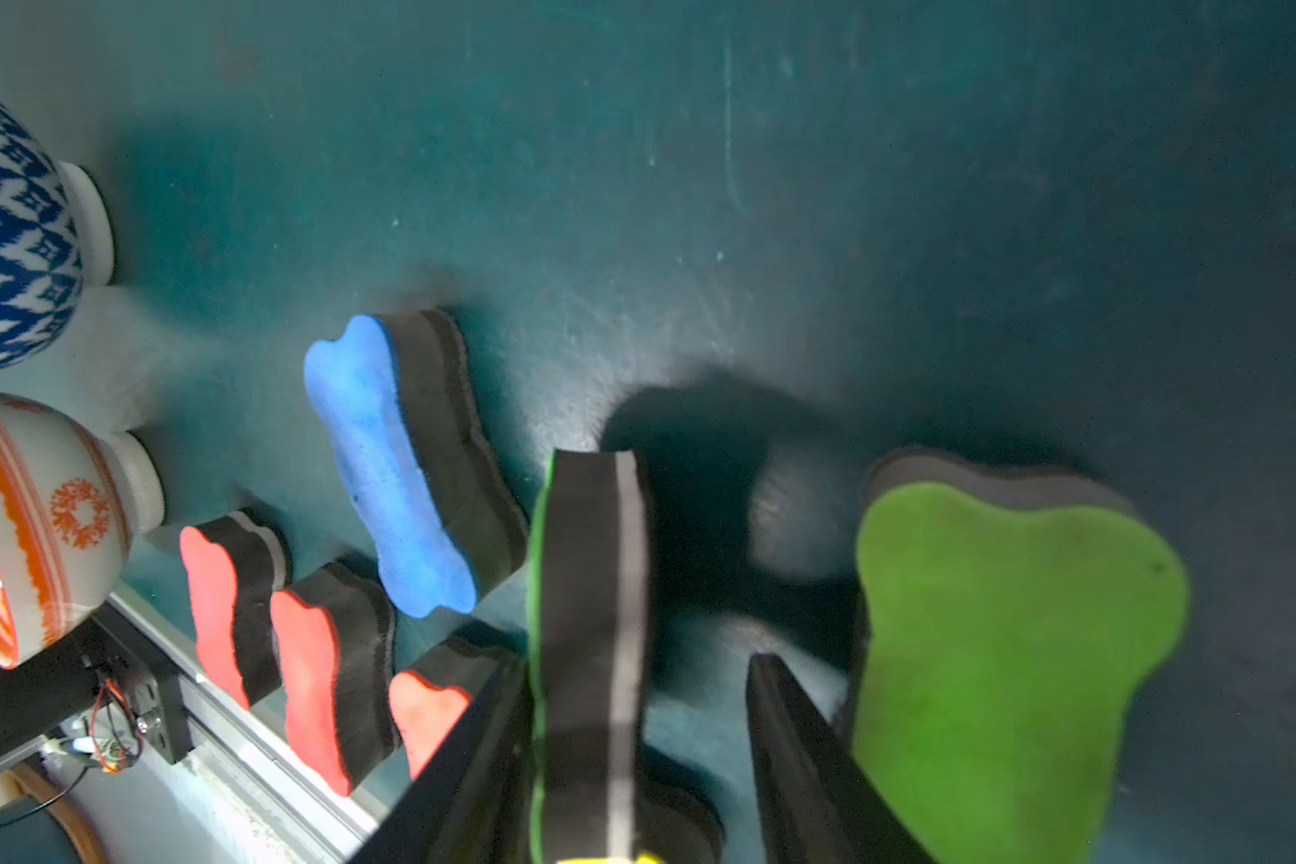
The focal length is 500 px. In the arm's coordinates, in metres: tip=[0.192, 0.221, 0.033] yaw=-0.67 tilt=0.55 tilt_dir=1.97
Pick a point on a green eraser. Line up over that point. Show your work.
Green eraser: at (585, 589)
Where the gripper would land: (646, 699)
Error right in the picture: about -0.009 m
Error up in the picture: about 0.022 m
Picture right, in the arm's axes = (cos(yaw), sin(yaw)) = (cos(-0.67), sin(-0.67)) = (0.784, -0.621)
Picture up, in the arm's axes = (-sin(yaw), cos(yaw)) = (0.621, 0.784)
Move = error right * picture right + error up * picture up = -0.009 * (0.784, -0.621) + 0.022 * (0.621, 0.784) = (0.007, 0.023) m
New position = tip + move = (0.192, 0.221) + (0.007, 0.023) = (0.199, 0.244) m
Length of the move = sqrt(0.007^2 + 0.023^2) = 0.024 m
Already lined up (within 0.02 m)? 0.024 >= 0.02, so no
